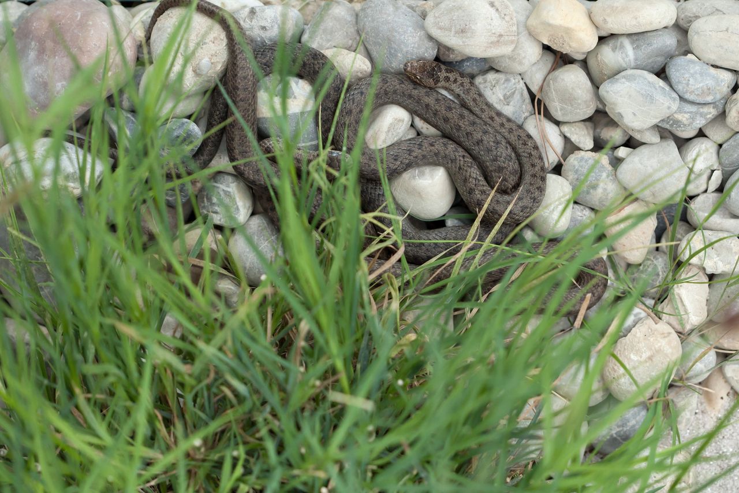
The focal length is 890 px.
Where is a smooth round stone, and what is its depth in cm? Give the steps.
Position in the image: (630, 53)
Endpoints: (588, 65), (677, 41)
Span in the image = √((677 − 588)² + (65 − 41)²) = 92 px
Physical span ≈ 6.2 cm
Depth = focal length × physical span / span in the image = 890 × 6.2 / 92 = 60.0 cm
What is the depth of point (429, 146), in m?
0.620
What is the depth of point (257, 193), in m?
0.597
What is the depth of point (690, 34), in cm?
59.3
